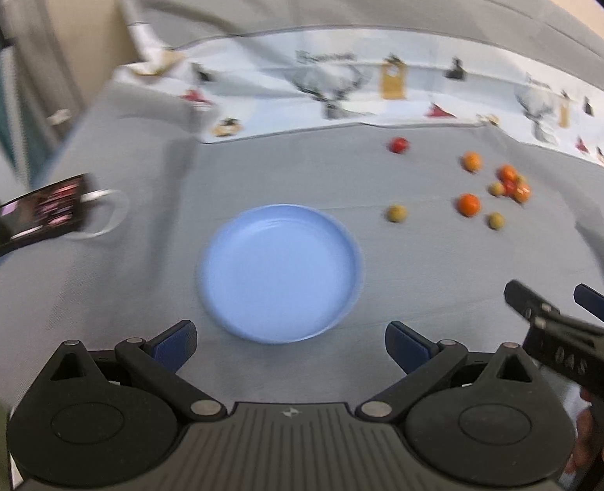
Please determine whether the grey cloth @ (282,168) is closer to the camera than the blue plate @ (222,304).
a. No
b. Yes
a.
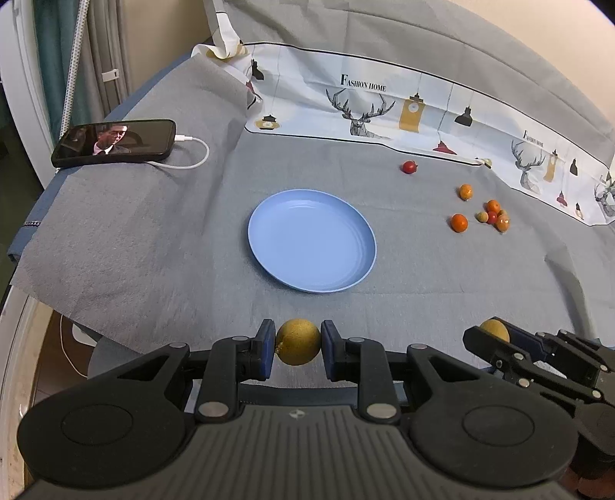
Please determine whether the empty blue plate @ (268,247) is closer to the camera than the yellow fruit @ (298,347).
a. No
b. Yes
a.
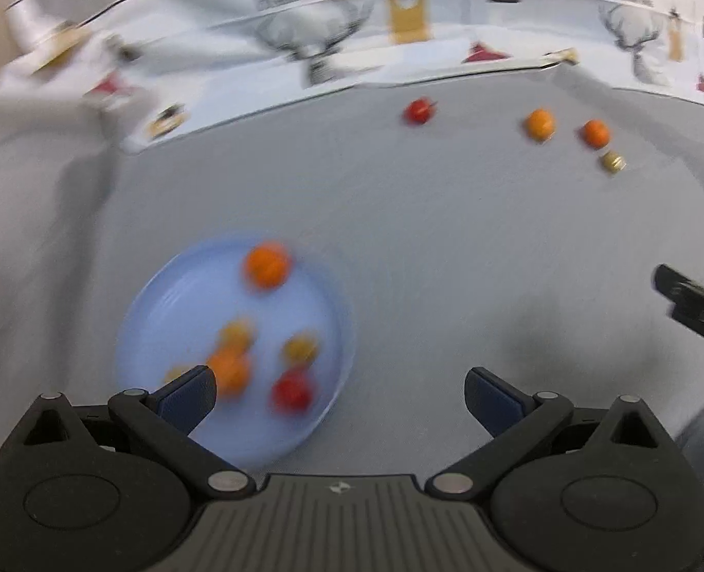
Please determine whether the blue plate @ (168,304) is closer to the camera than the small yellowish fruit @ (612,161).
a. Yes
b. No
a.
